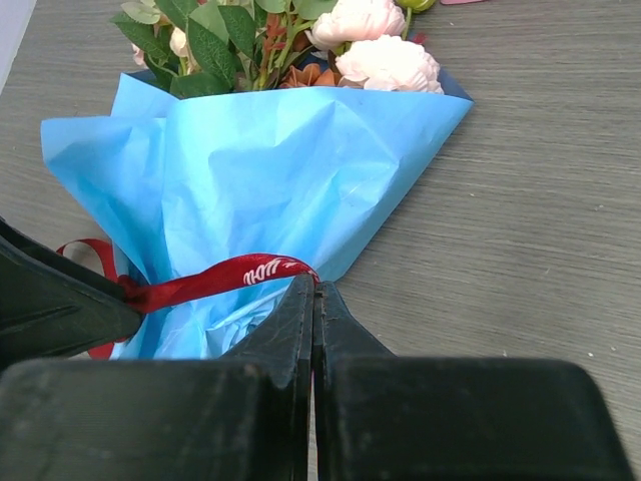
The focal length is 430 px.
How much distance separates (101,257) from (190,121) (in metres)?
0.200

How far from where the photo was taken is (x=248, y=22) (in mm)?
292

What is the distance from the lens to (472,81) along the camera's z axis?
302mm

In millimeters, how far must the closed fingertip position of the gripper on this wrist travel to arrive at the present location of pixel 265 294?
114

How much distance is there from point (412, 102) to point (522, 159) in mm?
86

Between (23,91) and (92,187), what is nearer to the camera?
(92,187)

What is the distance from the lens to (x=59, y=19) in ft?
1.679

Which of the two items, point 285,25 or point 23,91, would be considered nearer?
point 285,25

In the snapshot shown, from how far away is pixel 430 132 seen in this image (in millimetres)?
255

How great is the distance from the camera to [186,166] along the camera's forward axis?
0.852 ft

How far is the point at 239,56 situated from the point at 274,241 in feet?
0.469

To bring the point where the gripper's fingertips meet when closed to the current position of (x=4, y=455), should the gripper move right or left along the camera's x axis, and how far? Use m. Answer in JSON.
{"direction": "left", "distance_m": 0.020}

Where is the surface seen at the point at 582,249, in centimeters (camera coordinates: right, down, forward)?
(15.5, 0.5, 25.3)

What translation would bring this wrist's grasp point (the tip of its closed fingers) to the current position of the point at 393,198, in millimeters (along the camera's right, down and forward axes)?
(47, -43, 115)

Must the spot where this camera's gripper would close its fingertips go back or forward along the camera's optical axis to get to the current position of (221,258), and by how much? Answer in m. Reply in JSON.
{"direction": "forward", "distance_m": 0.120}

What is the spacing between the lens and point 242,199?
0.853 feet

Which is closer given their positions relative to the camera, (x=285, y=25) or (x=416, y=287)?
(x=416, y=287)

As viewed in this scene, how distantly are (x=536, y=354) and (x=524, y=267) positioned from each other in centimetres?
5.2

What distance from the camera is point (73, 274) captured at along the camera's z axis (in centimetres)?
22.9

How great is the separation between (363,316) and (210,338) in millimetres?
101

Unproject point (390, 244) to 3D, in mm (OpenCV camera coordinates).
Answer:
(48, 2, 298)

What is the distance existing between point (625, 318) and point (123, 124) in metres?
0.338

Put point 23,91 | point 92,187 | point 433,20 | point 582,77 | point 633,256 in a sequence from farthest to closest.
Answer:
point 23,91
point 433,20
point 92,187
point 582,77
point 633,256

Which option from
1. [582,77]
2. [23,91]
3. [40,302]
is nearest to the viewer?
[40,302]

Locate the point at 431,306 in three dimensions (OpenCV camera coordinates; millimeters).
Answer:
(71, 42, 279)

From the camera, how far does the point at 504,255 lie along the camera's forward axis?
269mm

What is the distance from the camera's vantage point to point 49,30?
0.513m
